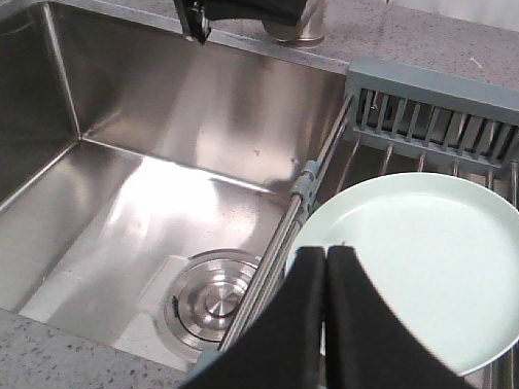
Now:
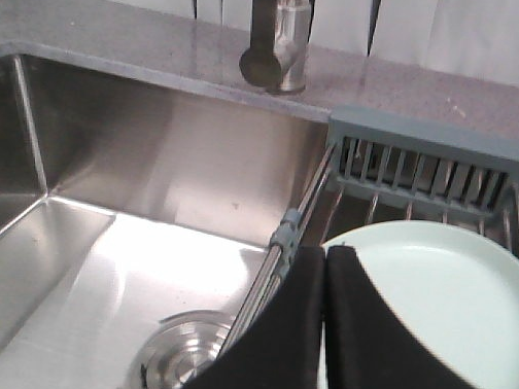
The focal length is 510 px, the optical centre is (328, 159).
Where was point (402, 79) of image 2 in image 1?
[419, 29]
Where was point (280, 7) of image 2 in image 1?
out of view
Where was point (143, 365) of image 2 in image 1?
[175, 297]
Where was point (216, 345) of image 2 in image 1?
[241, 281]
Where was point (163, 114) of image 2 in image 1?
[186, 64]
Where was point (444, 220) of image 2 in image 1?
[454, 171]
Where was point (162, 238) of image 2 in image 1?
[188, 180]
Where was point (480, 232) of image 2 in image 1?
[488, 182]
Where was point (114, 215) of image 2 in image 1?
[141, 158]
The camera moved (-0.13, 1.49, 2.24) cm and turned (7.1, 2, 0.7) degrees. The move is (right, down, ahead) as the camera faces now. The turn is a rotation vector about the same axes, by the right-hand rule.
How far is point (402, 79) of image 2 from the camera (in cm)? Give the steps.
Match in image 1: (419, 29)
Lens distortion: small
With the camera's turn undone = (419, 29) rotated by (-7.1, -2, -0.7) degrees = (398, 94)
Parallax in y = 94 - 79 = 15 px
Pixels from centre = 94 - 159 = -65 px
Depth = (focal length * move down - pixels from centre * move ahead) / parallax = (510 * 1.49 - (-65) * 2.24) / 15 = (759.9 - (-145.6)) / 15 = 905.5 / 15 = 60.4 cm
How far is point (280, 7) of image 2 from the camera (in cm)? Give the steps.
Match in image 1: out of view, so can't triangulate
Estimated depth ≈ 48.7 cm
